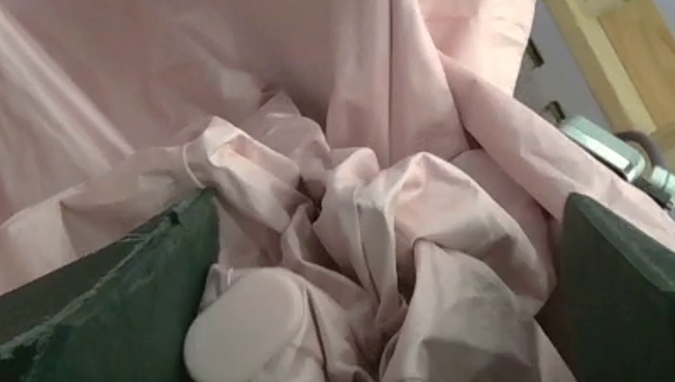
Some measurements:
Ranking the spot at pixel <592, 212> and the spot at pixel <626, 283> by depth, the farther comes out as the spot at pixel <592, 212>.
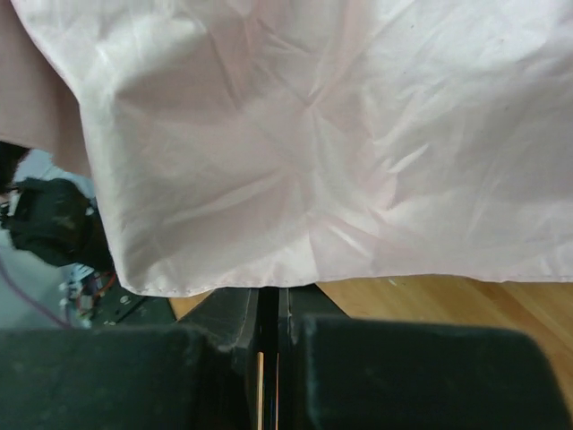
Ranking the spot at pixel <474, 311> and the spot at pixel <16, 267> by depth, the farther comes out as the spot at pixel <16, 267>.
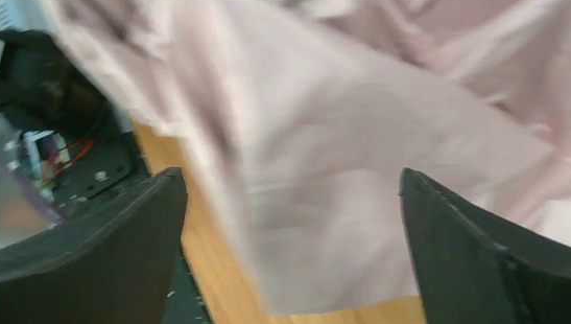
Ranking the spot at pixel <234, 286> and the spot at pixel <146, 315> by depth, the farther comes out as the spot at pixel <234, 286>.
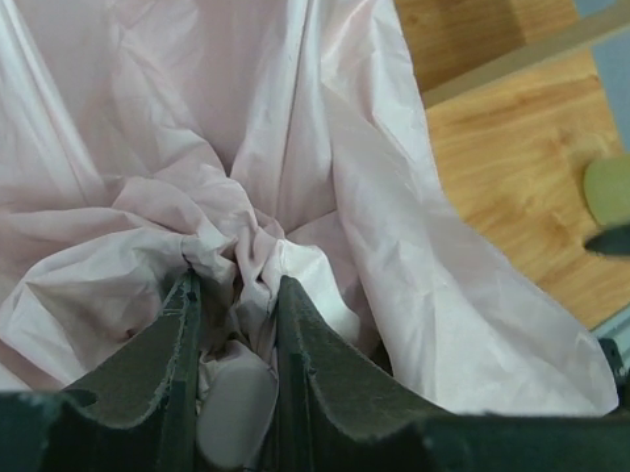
Ranking the spot at pixel <283, 125> and the spot at pixel <315, 354> by depth, the farther comes out as the spot at pixel <283, 125>.
